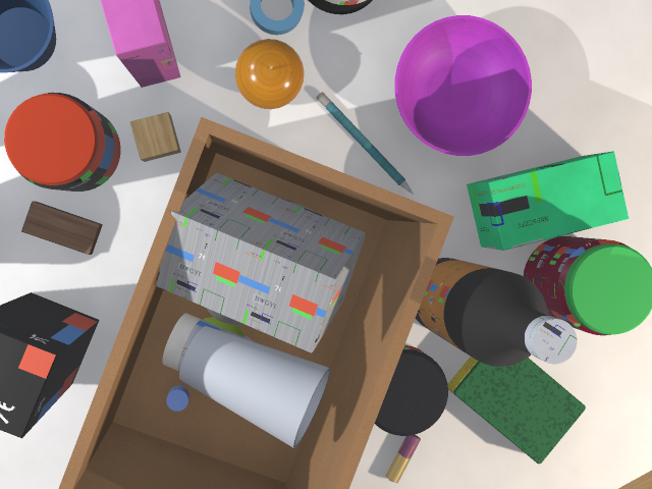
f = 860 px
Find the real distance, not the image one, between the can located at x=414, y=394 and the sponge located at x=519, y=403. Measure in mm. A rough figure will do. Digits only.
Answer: 105
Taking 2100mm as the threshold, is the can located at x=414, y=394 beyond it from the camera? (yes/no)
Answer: no
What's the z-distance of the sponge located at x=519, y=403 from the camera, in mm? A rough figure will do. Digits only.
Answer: 847
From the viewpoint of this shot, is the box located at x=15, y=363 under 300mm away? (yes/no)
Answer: no
